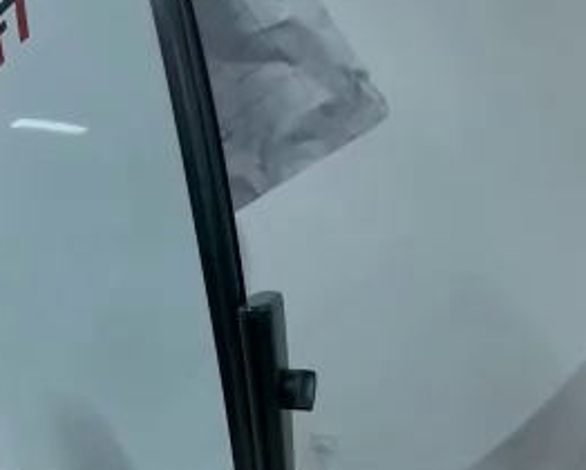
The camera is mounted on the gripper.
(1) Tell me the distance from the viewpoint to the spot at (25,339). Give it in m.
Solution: 0.241 metres
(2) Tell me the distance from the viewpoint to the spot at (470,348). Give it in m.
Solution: 1.040 metres
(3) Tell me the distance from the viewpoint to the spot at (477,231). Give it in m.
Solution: 1.018 metres
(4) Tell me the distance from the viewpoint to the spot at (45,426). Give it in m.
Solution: 0.253 metres
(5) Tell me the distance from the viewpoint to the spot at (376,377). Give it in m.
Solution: 1.093 metres
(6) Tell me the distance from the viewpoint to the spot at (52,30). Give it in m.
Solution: 0.198 metres
